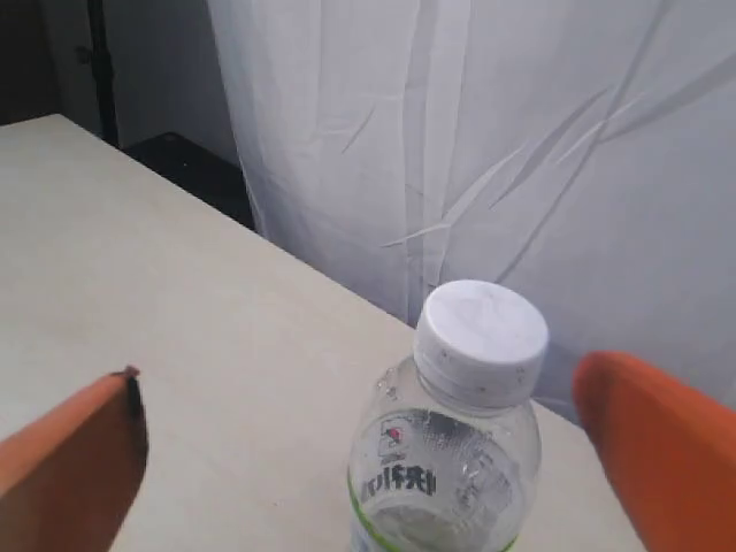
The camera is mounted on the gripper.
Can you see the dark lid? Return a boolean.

False

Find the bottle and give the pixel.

454,461

